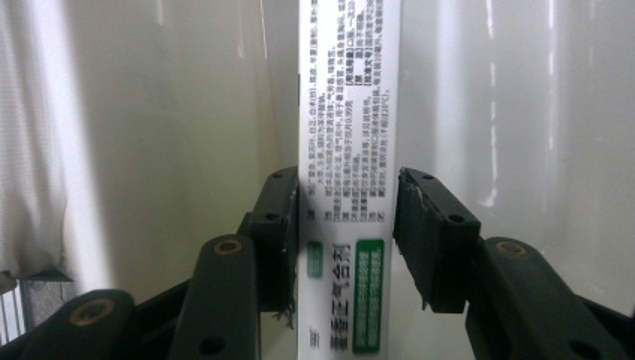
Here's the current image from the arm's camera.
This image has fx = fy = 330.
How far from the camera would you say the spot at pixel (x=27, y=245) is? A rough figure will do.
25 centimeters
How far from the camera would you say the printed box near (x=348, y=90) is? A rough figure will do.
9 centimeters
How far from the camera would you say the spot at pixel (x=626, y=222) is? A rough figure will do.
17 centimeters
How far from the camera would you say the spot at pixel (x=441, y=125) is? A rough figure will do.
18 centimeters
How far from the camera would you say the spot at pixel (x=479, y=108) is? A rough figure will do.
17 centimeters
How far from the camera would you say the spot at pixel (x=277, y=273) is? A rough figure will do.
8 centimeters
